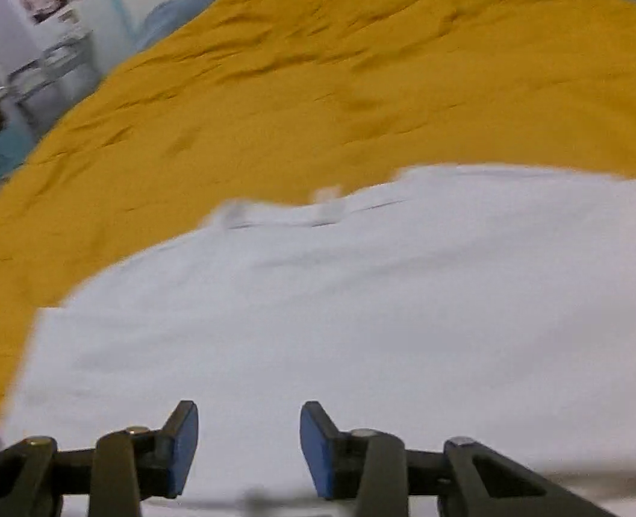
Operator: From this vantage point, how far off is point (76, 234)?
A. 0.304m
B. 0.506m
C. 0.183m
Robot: B.
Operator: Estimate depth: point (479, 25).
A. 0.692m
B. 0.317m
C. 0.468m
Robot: A.
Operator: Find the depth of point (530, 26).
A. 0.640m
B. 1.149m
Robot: A.
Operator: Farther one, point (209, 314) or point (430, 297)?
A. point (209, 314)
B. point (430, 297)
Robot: A.
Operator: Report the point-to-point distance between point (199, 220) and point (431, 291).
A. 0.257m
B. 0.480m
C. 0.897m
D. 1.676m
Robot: A.
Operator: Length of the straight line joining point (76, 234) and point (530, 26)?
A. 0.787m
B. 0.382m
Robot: A.
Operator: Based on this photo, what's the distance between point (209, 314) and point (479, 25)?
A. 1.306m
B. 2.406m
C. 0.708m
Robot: C.
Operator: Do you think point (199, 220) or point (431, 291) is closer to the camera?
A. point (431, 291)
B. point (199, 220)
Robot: A.
